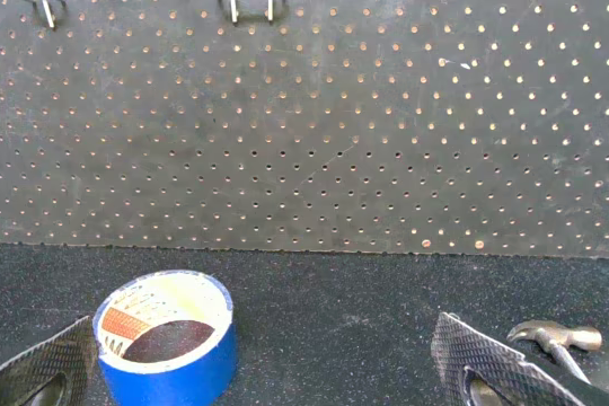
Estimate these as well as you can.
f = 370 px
Operator: In which lateral direction, left or right, does the tape roll sit relative to the gripper? Return JSON.
Robot: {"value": "left"}
Operator: How deep is the pegboard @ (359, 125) relative to the fingertips, in the gripper's pointing direction (cm)? Return JSON.
Robot: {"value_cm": 24.5}
Operator: The pegboard sideways from the fingers: how far (cm)? Return JSON. Count right as positive.
Robot: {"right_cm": 7.7}
Operator: How far to the left or right of where the gripper is pointing is the hammer (cm)? Return JSON. Positive means right.
Robot: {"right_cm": 20.6}
Operator: In the wrist camera's image, what's the vertical gap between the tape roll and the gripper's pointing direction (cm)? Return JSON. Count down as positive.
Robot: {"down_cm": 15.3}
